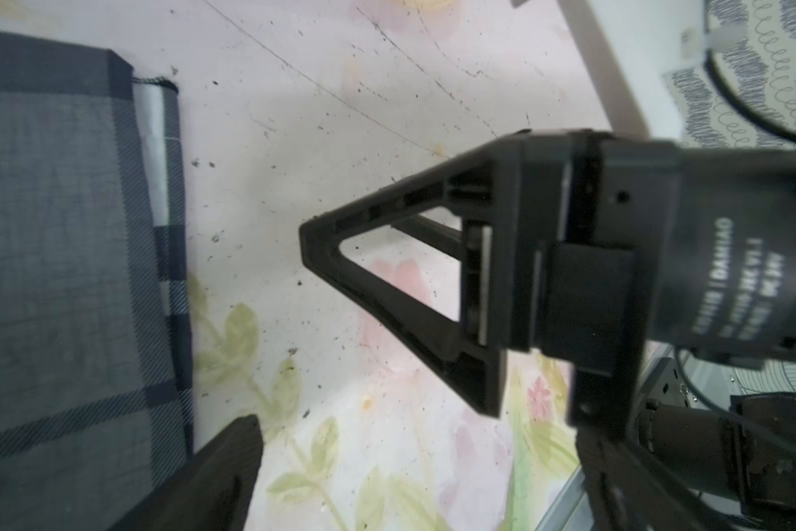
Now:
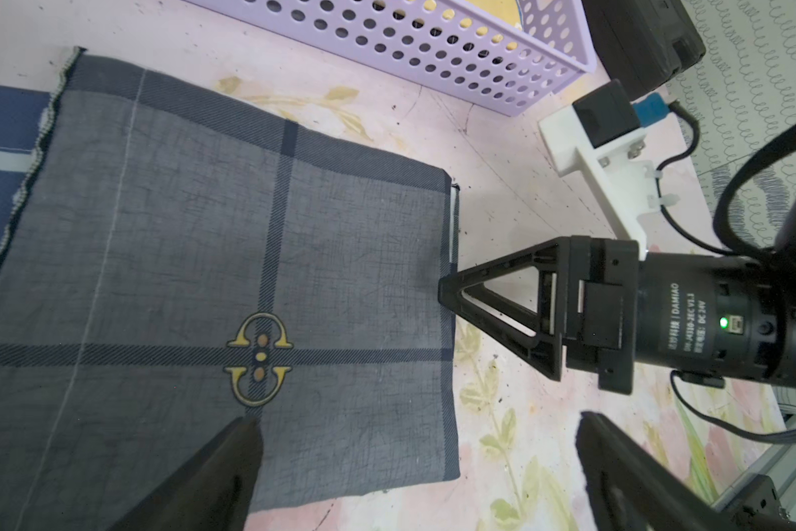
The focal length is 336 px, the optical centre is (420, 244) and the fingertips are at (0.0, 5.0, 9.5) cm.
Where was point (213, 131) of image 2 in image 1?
out of view
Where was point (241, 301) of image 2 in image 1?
out of view
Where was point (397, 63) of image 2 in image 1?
out of view
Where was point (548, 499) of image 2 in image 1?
[401, 512]
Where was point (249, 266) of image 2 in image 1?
out of view
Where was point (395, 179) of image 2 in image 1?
out of view
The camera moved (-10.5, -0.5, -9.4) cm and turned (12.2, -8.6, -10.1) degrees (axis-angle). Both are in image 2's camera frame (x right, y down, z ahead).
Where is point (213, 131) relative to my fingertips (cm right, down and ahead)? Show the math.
Same point in image 1: out of view, so can't triangulate
Depth ≈ 17.9 cm
Right of the camera ≈ -11.0 cm
Down from the camera ≈ -5.6 cm
From the fingertips = (right, down, depth) - fingertips = (-11.0, -5.6, 17.9) - (0.0, 5.0, 9.5) = (-11.0, -10.6, 8.4) cm
Would closing now pinch that exact spot? no
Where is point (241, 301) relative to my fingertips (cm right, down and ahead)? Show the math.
Same point in image 1: out of view, so can't triangulate
Depth ≈ 17.3 cm
Right of the camera ≈ -9.2 cm
Down from the camera ≈ 2.7 cm
From the fingertips = (right, down, depth) - fingertips = (-9.2, 2.7, 17.3) - (0.0, 5.0, 9.5) = (-9.2, -2.3, 7.8) cm
Would closing now pinch that exact spot? no
